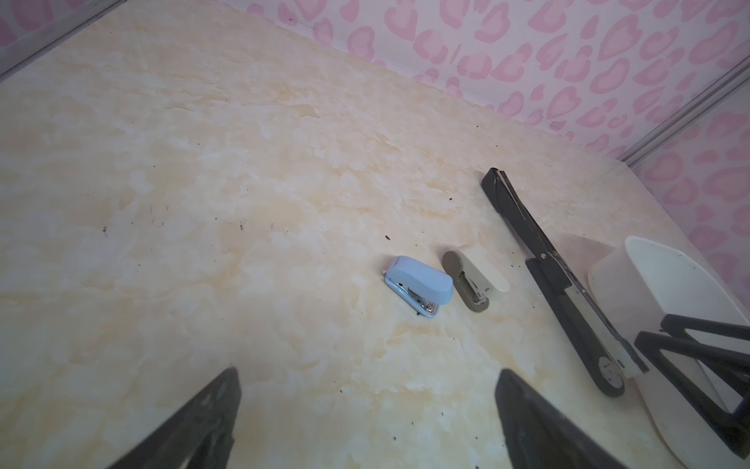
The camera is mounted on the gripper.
After mirroring the image left-to-right, which would appear higher, the small cream stapler at (480, 284) or the long black stapler at (610, 358)?
A. the small cream stapler
B. the long black stapler
Answer: A
When swapping the small cream stapler at (480, 284) and the long black stapler at (610, 358), which object travels toward the right of the frame: the long black stapler at (610, 358) or the small cream stapler at (480, 284)?
A. the small cream stapler
B. the long black stapler
Answer: A
To get the long black stapler at (610, 358) out of the picture by the longest sideways route, do I slide it left or right?
A. right
B. left
Answer: B
If a banner gradually covered the image from the top down, which of the small light-blue stapler at (420, 284) or the long black stapler at (610, 358) would be hidden first?
A. the long black stapler
B. the small light-blue stapler
Answer: B
